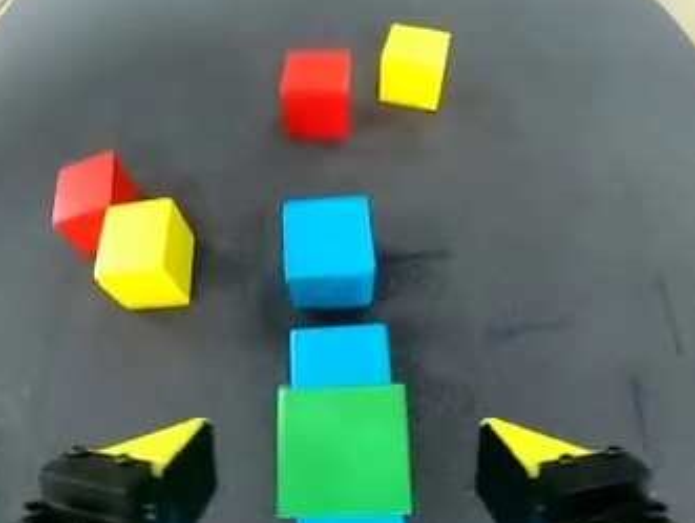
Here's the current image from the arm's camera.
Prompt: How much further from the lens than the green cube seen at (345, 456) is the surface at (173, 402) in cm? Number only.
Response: 6.3

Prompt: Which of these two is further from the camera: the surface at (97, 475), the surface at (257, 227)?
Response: surface at (257, 227)

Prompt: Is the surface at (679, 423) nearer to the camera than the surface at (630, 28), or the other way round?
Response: surface at (679, 423)

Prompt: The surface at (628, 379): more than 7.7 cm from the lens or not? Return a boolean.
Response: True

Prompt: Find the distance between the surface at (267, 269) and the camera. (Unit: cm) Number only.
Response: 17.8

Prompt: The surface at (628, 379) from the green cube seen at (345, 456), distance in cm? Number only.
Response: 13.2

